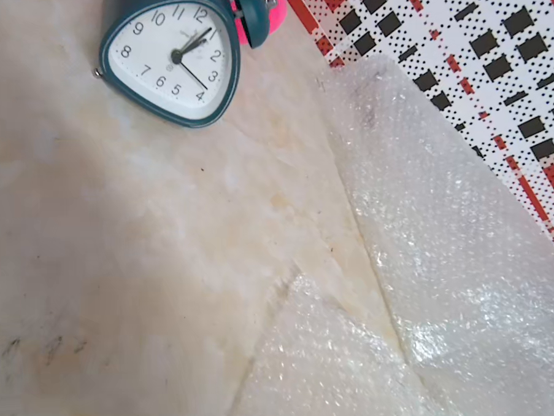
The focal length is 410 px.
Quick one: depth of point <430, 172>? Round it. Don't use digits. Forty-six centimetres.
Depth ordering question: point <375, 86> in front of point <74, 166> relative to the camera? Return a boolean. False
Less than 10 centimetres between the lens and point <124, 51>? Return a boolean. False
Give the depth of point <430, 180> relative to the camera. Round it. Don't use digits. Forty-six centimetres.
From where this photo was taken, how far away is point <551, 286>? Round it. Don't use digits. Forty-four centimetres.
Does the gap between the lens and point <21, 171> exceed 30 centimetres? Return a boolean. False
